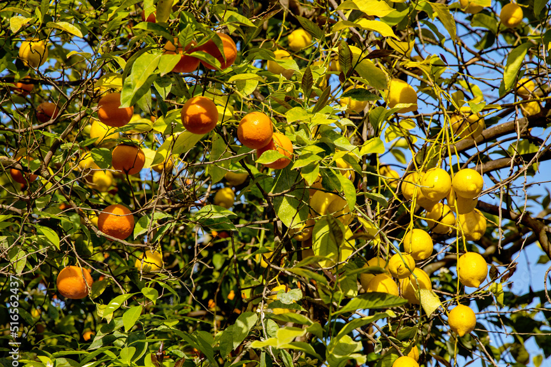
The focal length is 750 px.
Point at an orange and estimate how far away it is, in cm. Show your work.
Position in the image: (217, 53)
Endpoints: (201, 61), (236, 44)
Span in pixels = sqrt((236 - 201)**2 + (61 - 44)**2) = 39 px
Actual span ~ 7.6 cm
Depth = focal length * actual span / span in pixels = 750 * 7.6 / 39 = 146.2 cm
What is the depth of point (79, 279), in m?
1.740
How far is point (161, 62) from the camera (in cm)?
129.4
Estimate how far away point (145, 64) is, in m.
1.308
